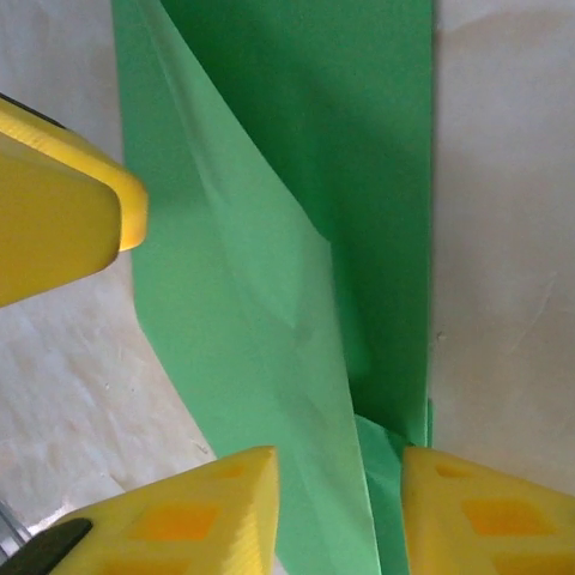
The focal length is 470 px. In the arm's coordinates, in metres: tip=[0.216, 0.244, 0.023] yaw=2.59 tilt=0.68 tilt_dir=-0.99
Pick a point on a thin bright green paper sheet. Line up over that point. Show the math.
Thin bright green paper sheet: at (232, 266)
Where the gripper would land: (372, 446)
Gap right in the image ≈ -0.041 m
Gap up in the image ≈ 0.037 m
Image right, in the arm's axes = (cos(yaw), sin(yaw)) = (cos(2.59), sin(2.59)) = (-0.852, 0.524)
Image up, in the arm's axes = (-sin(yaw), cos(yaw)) = (-0.524, -0.852)
Move = gap right · image right + gap up · image up = -0.041 · (-0.852, 0.524) + 0.037 · (-0.524, -0.852) = (0.016, -0.053) m
New position = tip + move = (0.216, 0.244) + (0.016, -0.053) = (0.232, 0.191) m
Distance to move = √(0.016² + (-0.053)²) = 0.055 m
Already lined up (within 0.02 m)? 0.055 ≥ 0.02, so no
